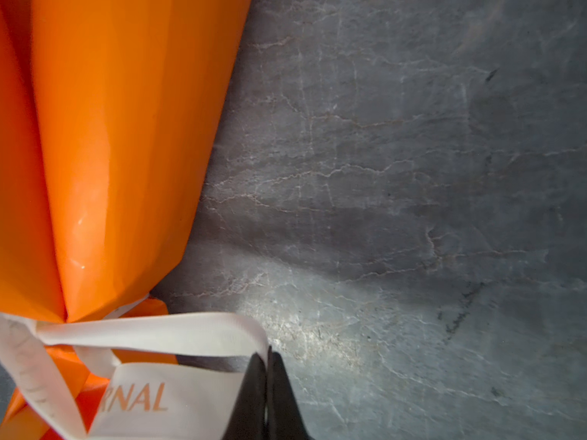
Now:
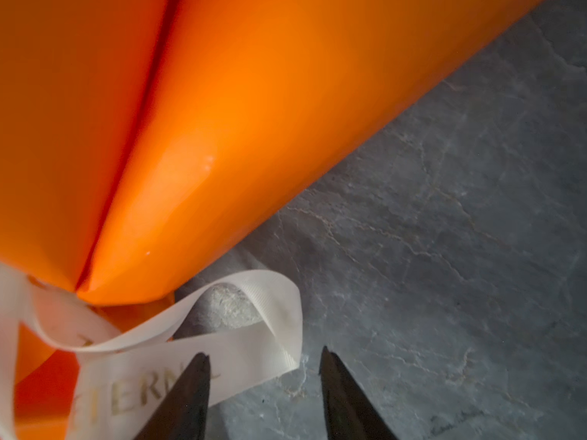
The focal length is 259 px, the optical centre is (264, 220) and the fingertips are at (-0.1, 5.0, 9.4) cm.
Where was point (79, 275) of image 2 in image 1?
[62, 309]
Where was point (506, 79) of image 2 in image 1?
[313, 11]
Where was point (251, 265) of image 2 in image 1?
[217, 261]
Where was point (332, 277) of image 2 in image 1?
[278, 235]
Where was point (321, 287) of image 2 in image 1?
[274, 248]
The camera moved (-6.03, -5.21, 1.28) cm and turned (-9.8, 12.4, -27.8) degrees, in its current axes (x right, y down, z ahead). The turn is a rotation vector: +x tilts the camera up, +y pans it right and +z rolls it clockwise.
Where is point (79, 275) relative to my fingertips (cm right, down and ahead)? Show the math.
Match in image 1: (62, 309)
Lens distortion: small
With the camera's turn undone = (62, 309) rotated by (9.8, -12.4, 27.8) degrees = (-57, 137)
Shift in y = 137 - 275 = -138 px
Pixels from centre = 137 - 220 = -83 px
Depth = (focal length * move down - pixels from centre * move ahead) / shift = (259 * (-5.21) - (-83) * 1.28) / (-138) = (-1349.39 - (-106.24)) / (-138) = -1243.15 / (-138) = 9.0 cm
Right of the camera = (x - centre x) * depth / focal length = (79 - 264) * 9.0 / 259 = -6.4 cm
Down from the camera = (y - centre y) * depth / focal length = (275 - 220) * 9.0 / 259 = 1.9 cm
Offset = (right, down, depth) - fingertips = (-6.4, 1.9, 9.0) - (-0.1, 5.0, 9.4) = (-6.3, -3.1, -0.4) cm
Between the fingers? no
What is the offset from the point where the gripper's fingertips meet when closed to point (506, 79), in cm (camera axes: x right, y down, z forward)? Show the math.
Match in image 1: (313, 11)
Lens distortion: small
With the camera's turn undone = (313, 11) rotated by (9.8, -12.4, 27.8) degrees = (372, -14)
Shift in x = 372 - 506 = -134 px
Pixels from centre = 372 - 264 = 108 px
Depth = (focal length * move right - pixels from centre * move ahead) / shift = (259 * (-6.03) - 108 * 1.28) / (-134) = (-1561.77 - 138.24) / (-134) = -1700.01 / (-134) = 12.7 cm
Right of the camera: about 11.9 cm
Down from the camera: about -6.5 cm
Offset = (right, down, depth) - fingertips = (11.9, -6.5, 12.7) - (-0.1, 5.0, 9.4) = (12.0, -11.5, 3.3) cm
Between the fingers? no
